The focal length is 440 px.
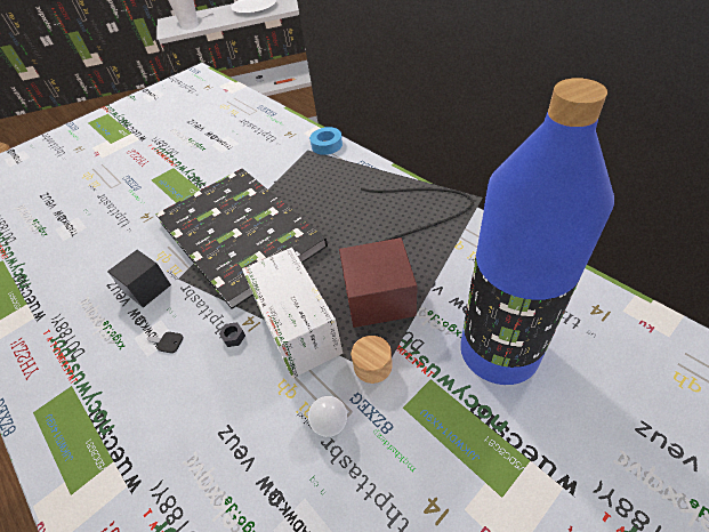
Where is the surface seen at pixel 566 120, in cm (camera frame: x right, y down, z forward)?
(13.0, -9.0, 27.5)

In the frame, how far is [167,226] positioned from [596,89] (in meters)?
0.589

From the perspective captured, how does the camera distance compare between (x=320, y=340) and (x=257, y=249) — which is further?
(x=257, y=249)

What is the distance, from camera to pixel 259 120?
0.882 meters

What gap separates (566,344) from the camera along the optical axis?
19.83 inches

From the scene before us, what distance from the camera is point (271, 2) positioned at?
1495mm

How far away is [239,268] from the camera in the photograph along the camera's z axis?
23.62 inches

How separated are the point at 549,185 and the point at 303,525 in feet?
1.183

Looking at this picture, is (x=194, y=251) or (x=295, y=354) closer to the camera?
(x=295, y=354)

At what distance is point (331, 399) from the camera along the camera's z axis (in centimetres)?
44.9

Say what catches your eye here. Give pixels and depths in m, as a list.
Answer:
- bottle (537, 236): 0.312 m
- cylinder (371, 359): 0.478 m
- box (379, 282): 0.506 m

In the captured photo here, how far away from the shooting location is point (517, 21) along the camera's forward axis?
2.581ft

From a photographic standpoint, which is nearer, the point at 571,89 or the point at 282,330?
the point at 571,89

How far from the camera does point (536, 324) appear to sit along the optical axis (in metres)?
0.390

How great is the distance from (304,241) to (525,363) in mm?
329

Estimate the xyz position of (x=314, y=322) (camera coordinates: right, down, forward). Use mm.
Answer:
(-42, 59, 465)

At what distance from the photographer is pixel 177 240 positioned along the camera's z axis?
648 millimetres

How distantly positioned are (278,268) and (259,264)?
0.081 ft
